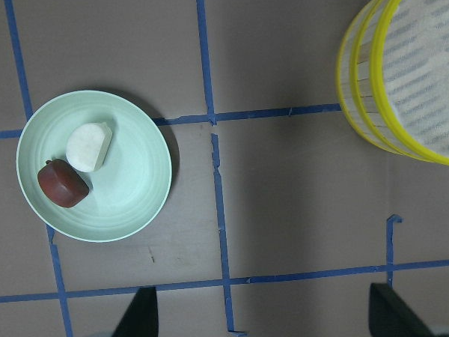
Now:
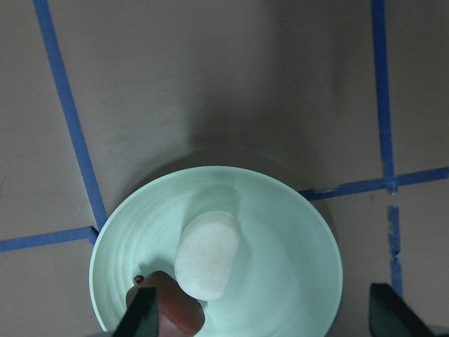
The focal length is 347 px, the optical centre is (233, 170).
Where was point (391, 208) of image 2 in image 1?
[213, 135]
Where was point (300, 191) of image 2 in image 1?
[155, 118]
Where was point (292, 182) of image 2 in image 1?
[150, 112]
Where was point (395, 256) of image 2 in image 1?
[216, 168]
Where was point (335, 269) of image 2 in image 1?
[170, 166]
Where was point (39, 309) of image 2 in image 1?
out of view
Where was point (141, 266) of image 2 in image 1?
[52, 157]
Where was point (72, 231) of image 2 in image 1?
[12, 131]
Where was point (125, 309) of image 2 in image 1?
[37, 181]
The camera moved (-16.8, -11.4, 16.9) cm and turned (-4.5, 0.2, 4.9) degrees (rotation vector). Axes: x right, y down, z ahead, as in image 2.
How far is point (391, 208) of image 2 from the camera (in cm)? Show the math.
Same point in image 1: (213, 135)
Lens distortion: small
Without the rotation = (213, 135) rotated by (4.5, -0.2, -4.9) degrees = (207, 109)
Disparity in x = 207 - 391 = -184 px
Pixels from centre = 207 - 233 = -26 px
Depth = (focal length * move right - pixels from centre * move ahead) / disparity = (347 * (-16.8) - (-26) * 16.9) / (-184) = (-5829.6 - (-439.4)) / (-184) = -5390.2 / (-184) = 29.3 cm
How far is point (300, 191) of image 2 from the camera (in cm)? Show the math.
Same point in image 1: (155, 118)
Lens distortion: small
Without the rotation = (155, 118) rotated by (4.5, -0.2, -4.9) degrees = (147, 97)
Disparity in x = 147 - 300 = -153 px
Pixels from centre = 147 - 233 = -86 px
Depth = (focal length * move right - pixels from centre * move ahead) / disparity = (347 * (-16.8) - (-86) * 16.9) / (-153) = (-5829.6 - (-1453.4)) / (-153) = -4376.2 / (-153) = 28.6 cm
